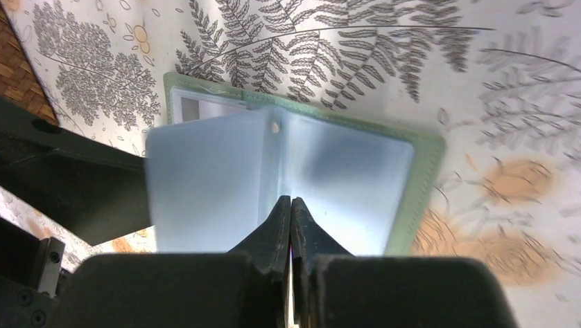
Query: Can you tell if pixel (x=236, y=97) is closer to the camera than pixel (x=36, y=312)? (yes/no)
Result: no
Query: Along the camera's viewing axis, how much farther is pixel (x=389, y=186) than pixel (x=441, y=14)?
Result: I'd say 3.4 cm.
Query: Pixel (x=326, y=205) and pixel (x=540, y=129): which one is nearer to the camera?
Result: pixel (x=540, y=129)
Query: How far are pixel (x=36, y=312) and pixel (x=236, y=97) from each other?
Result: I'd say 12.3 cm.
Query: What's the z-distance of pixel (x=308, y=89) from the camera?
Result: Looks like 14.5 cm.
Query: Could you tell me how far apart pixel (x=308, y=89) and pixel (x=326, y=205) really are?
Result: 6.2 cm
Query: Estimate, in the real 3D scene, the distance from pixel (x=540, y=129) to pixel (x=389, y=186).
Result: The distance is about 6.1 cm.
